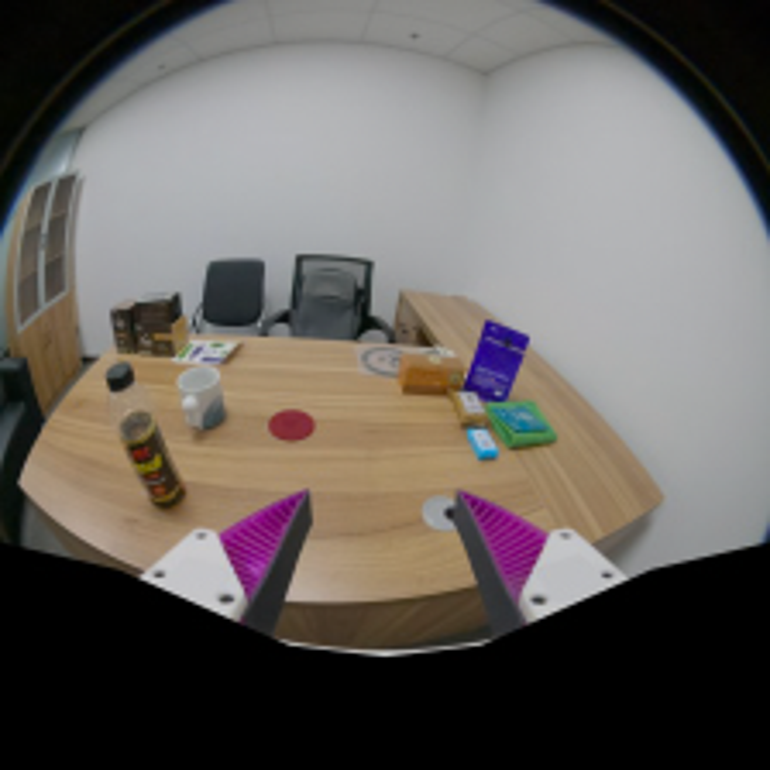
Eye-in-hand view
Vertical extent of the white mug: 4 inches
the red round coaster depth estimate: 22 inches
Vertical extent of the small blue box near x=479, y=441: 1 inch
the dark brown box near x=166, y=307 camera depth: 24 inches
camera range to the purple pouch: 28 inches
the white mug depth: 21 inches
